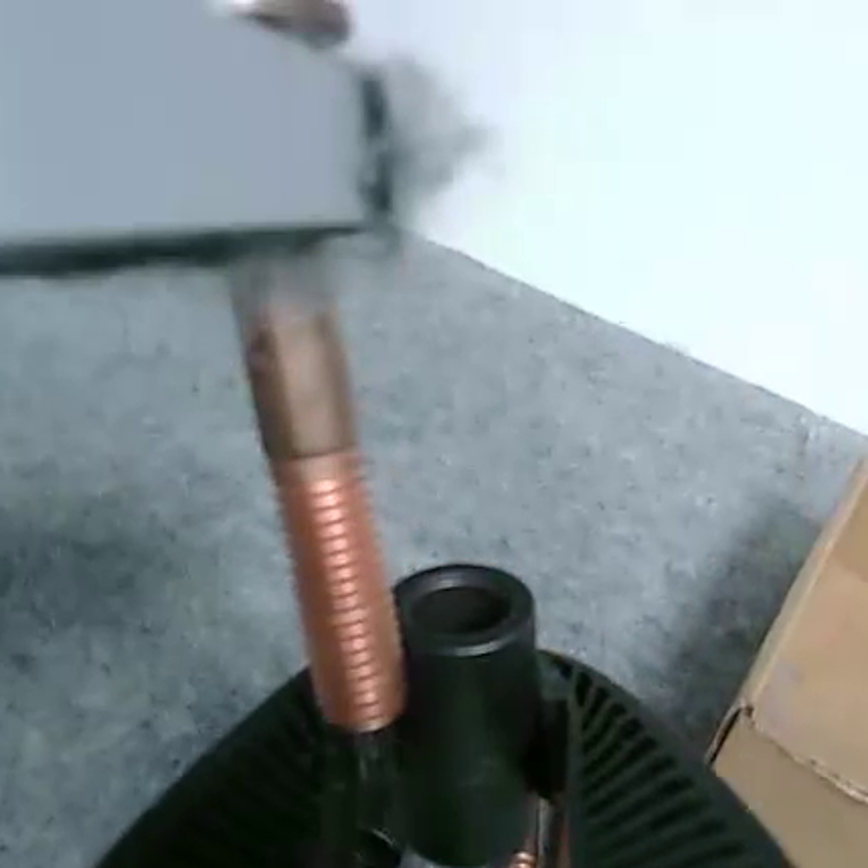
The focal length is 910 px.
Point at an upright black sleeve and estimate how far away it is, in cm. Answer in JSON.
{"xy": [460, 678], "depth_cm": 10.6}
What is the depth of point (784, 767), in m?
0.218
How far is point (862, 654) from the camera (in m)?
0.323
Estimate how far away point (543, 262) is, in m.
0.521
